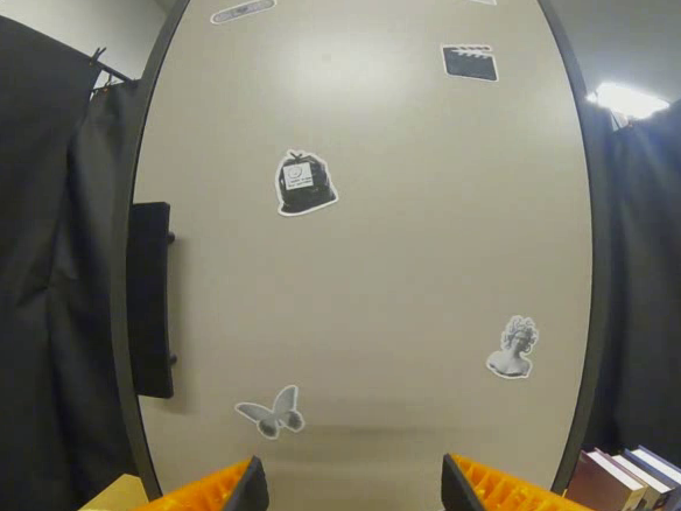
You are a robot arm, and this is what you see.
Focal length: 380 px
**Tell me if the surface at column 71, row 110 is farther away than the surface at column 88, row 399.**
Yes.

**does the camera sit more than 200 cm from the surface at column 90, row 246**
No.

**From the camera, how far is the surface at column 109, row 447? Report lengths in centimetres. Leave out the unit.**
78.2

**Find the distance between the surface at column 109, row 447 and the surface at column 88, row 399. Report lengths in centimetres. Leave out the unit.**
16.3

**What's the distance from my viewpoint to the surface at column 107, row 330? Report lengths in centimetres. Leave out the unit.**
86.4

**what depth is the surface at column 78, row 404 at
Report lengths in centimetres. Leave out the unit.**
79.0

